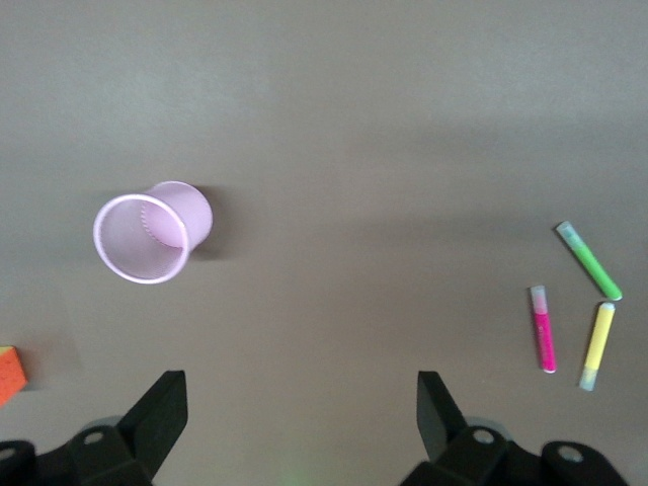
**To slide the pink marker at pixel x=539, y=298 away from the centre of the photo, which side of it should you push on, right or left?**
Left

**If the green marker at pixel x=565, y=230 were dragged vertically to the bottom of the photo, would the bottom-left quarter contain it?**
No

